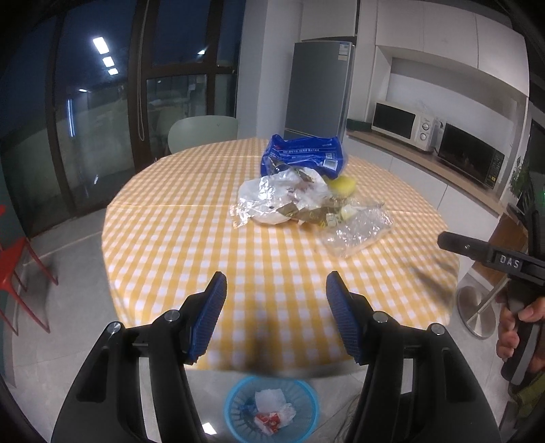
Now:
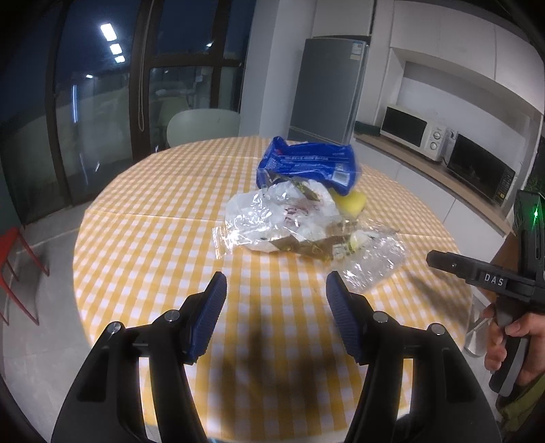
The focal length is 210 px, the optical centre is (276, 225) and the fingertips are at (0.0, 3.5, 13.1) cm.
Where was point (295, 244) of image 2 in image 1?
[296, 212]
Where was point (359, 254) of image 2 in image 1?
[349, 222]
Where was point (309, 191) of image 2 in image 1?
[305, 175]
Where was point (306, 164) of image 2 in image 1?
[301, 155]
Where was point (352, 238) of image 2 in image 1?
[343, 211]
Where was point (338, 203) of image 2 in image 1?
[330, 185]
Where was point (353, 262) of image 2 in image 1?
[344, 226]
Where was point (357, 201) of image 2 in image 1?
[347, 184]
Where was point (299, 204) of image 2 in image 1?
[297, 185]
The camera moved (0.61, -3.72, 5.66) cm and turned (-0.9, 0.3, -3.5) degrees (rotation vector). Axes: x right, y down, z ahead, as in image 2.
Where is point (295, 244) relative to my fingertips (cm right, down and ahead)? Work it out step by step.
In image 1: (296, 212)
Lens distortion: small
With the camera's turn undone = (296, 212) rotated by (0.9, -0.3, 3.5) degrees = (296, 210)
Shift in y = 210 − 244 = -34 px
Pixels from centre = 210 − 225 = -15 px
Depth = (focal length × move down − pixels from centre × move ahead) / shift = (210 × (-3.72) − (-15) × 5.66) / (-34) = (-781.2 − (-84.9)) / (-34) = -696.3 / (-34) = 20.5 cm
Right of the camera = (x − centre x) × depth / focal length = (295 − 276) × 20.5 / 210 = 1.9 cm
Down from the camera = (y − centre y) × depth / focal length = (244 − 225) × 20.5 / 210 = 1.9 cm
From the fingertips = (right, down, depth) − fingertips = (1.9, 1.9, 20.5) − (0.0, 3.5, 13.1) = (1.9, -1.6, 7.4) cm
Between the fingers? no
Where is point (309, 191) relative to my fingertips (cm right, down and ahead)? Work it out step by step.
In image 1: (305, 175)
Lens distortion: small
With the camera's turn undone = (305, 175) rotated by (0.9, -0.3, 3.5) degrees = (307, 173)
Shift in y = 173 − 191 = -18 px
Pixels from centre = 173 − 225 = -52 px
Depth = (focal length × move down − pixels from centre × move ahead) / shift = (210 × (-3.72) − (-52) × 5.66) / (-18) = (-781.2 − (-294.32)) / (-18) = -486.88 / (-18) = 27.0 cm
Right of the camera = (x − centre x) × depth / focal length = (309 − 276) × 27.0 / 210 = 4.2 cm
Down from the camera = (y − centre y) × depth / focal length = (191 − 225) × 27.0 / 210 = -4.4 cm
From the fingertips = (right, down, depth) − fingertips = (4.2, -4.4, 27.0) − (0.0, 3.5, 13.1) = (4.2, -7.9, 13.9) cm
Between the fingers? no
